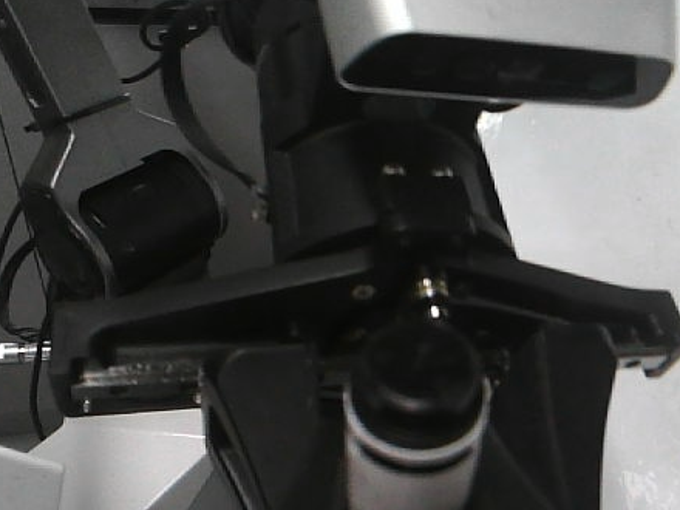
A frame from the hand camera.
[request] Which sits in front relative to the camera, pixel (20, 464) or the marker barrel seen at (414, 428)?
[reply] The marker barrel seen at (414, 428) is closer to the camera.
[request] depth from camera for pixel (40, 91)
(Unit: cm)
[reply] Roughly 40.5 centimeters from the viewpoint.
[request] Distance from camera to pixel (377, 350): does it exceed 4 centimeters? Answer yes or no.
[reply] Yes
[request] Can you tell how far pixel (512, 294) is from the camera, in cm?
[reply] It's roughly 18.1 centimeters from the lens.
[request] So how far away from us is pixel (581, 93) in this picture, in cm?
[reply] 15.2 centimeters.
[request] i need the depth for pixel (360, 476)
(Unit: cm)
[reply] Estimated at 8.0 centimeters.
